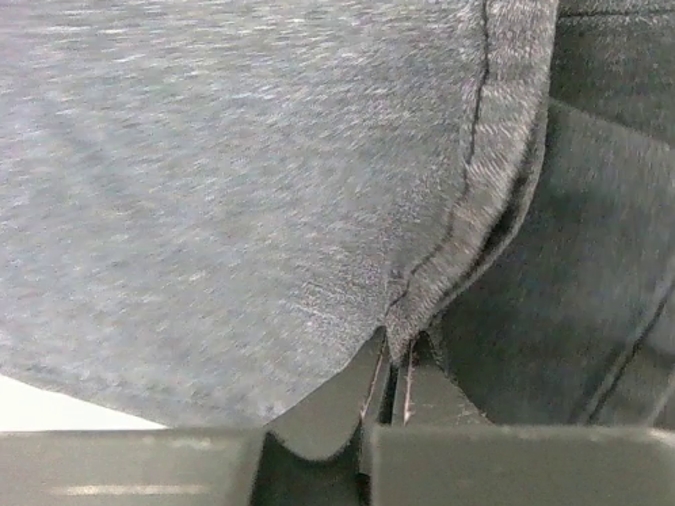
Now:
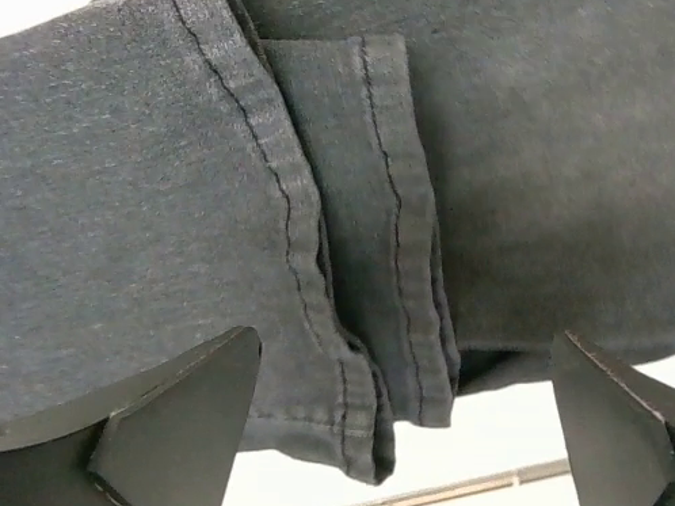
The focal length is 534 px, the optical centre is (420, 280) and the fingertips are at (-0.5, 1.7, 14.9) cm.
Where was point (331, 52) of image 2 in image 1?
[667, 159]
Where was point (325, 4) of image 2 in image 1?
[658, 71]
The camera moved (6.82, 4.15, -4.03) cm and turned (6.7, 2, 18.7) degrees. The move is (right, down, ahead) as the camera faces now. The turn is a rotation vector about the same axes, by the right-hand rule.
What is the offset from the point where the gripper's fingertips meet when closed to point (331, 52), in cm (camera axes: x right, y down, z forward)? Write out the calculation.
Same point in image 1: (667, 159)
Lens distortion: small
Without the rotation = (667, 159) rotated by (-6.7, -2, -18.7) degrees = (599, 157)
Disparity in x = 599 − 331 = 268 px
Pixels from centre = 599 − 420 = 179 px
Depth = (focal length × move right − pixels from centre × move ahead) / disparity = (534 × 6.82 − 179 × (-4.03)) / 268 = (3641.88 − (-721.37)) / 268 = 4363.25 / 268 = 16.3 cm
Right of the camera = (x − centre x) × depth / focal length = (331 − 420) × 16.3 / 534 = -2.7 cm
Down from the camera = (y − centre y) × depth / focal length = (52 − 280) × 16.3 / 534 = -7.0 cm
From the fingertips = (right, down, depth) − fingertips = (-2.7, -7.0, 16.3) − (-0.5, 1.7, 14.9) = (-2.2, -8.7, 1.4) cm
Would closing now pinch that exact spot? no
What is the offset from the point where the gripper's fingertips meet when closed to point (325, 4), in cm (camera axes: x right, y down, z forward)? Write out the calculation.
Same point in image 1: (658, 71)
Lens distortion: small
Without the rotation = (658, 71) rotated by (-6.7, -2, -18.7) degrees = (562, 84)
Disparity in x = 562 − 325 = 237 px
Pixels from centre = 562 − 420 = 142 px
Depth = (focal length × move right − pixels from centre × move ahead) / disparity = (534 × 6.82 − 142 × (-4.03)) / 237 = (3641.88 − (-572.26)) / 237 = 4214.14 / 237 = 17.8 cm
Right of the camera = (x − centre x) × depth / focal length = (325 − 420) × 17.8 / 534 = -3.2 cm
Down from the camera = (y − centre y) × depth / focal length = (4 − 280) × 17.8 / 534 = -9.2 cm
From the fingertips = (right, down, depth) − fingertips = (-3.2, -9.2, 17.8) − (-0.5, 1.7, 14.9) = (-2.7, -10.9, 2.9) cm
Would closing now pinch that exact spot? no
